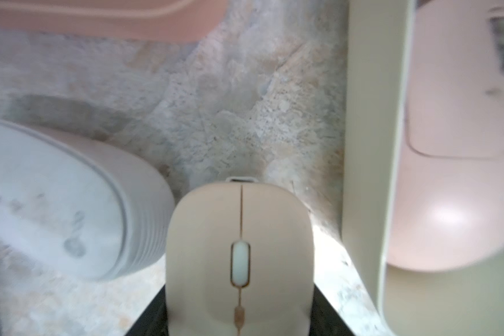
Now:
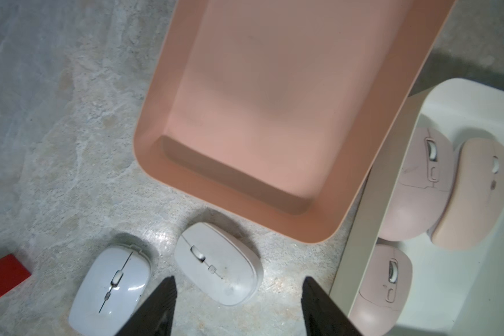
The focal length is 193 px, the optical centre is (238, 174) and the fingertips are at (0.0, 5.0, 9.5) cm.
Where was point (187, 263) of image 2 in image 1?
out of view
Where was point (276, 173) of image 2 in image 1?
out of view
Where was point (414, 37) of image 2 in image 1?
out of view
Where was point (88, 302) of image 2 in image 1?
out of view
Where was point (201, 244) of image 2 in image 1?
out of view
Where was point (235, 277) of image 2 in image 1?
[69, 211]
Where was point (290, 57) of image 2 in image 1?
out of view
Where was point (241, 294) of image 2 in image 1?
[104, 250]
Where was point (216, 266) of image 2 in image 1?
[21, 199]
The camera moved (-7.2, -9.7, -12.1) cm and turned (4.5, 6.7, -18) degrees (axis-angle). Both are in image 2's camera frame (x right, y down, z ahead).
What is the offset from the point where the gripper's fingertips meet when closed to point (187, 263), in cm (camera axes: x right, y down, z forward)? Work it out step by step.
In image 1: out of view, so can't triangulate
Depth ≈ 19.3 cm
Right of the camera ≈ -5.0 cm
Down from the camera ≈ 8.4 cm
From the fingertips = (right, down, depth) - fingertips = (-5.0, 8.4, 19.3) - (0.0, 5.0, 9.5) = (-5.0, 3.4, 9.8) cm
Between the fingers? no
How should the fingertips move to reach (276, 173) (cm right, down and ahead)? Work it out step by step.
In image 1: out of view, so can't triangulate
Depth ≈ 19.9 cm
Right of the camera = (x - centre x) * depth / focal length = (276 - 238) * 19.9 / 193 = 3.9 cm
Down from the camera = (y - centre y) * depth / focal length = (173 - 174) * 19.9 / 193 = -0.1 cm
From the fingertips = (right, down, depth) - fingertips = (3.9, -0.1, 19.9) - (0.0, 5.0, 9.5) = (3.9, -5.1, 10.4) cm
Between the fingers? no
